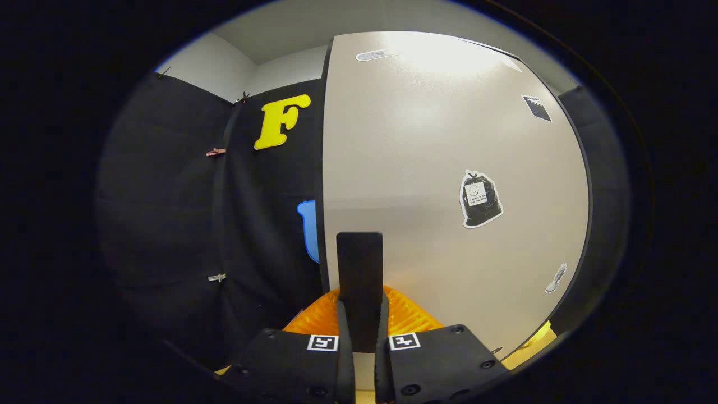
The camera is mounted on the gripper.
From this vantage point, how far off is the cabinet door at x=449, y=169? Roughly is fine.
130 millimetres
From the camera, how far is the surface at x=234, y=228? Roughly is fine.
623 millimetres
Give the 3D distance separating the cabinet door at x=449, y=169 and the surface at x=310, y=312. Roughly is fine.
158 millimetres
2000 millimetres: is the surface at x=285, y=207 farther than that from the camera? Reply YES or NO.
NO
